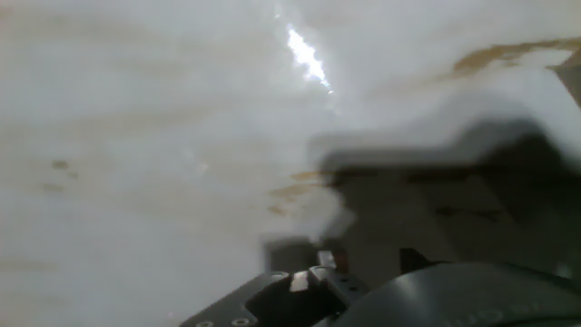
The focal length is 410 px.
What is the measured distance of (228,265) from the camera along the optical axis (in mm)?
273

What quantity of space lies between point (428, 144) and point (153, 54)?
18.3 centimetres

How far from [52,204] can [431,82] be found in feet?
0.85

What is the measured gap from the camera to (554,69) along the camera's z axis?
0.821ft

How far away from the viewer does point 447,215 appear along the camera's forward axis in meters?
0.26

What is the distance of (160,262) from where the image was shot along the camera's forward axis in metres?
0.28

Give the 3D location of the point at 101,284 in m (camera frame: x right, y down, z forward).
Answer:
(-0.132, 0.081, 0.279)

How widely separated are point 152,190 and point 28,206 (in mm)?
85

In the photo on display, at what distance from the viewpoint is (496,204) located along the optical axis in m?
0.26

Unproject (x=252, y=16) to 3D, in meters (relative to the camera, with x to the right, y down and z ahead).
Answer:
(-0.027, -0.092, 0.255)

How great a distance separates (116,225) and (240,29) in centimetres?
15.1

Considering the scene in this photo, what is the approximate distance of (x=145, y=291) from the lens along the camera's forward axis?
0.911 ft

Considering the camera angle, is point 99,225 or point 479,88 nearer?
point 479,88

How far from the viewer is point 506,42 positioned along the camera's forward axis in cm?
25.0

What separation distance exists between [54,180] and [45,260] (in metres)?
0.06

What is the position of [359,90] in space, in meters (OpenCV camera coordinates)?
(0.039, -0.047, 0.257)

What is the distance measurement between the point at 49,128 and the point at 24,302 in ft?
0.40

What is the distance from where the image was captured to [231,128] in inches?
10.37

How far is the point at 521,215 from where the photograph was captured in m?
0.26

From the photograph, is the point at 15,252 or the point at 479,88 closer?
the point at 479,88
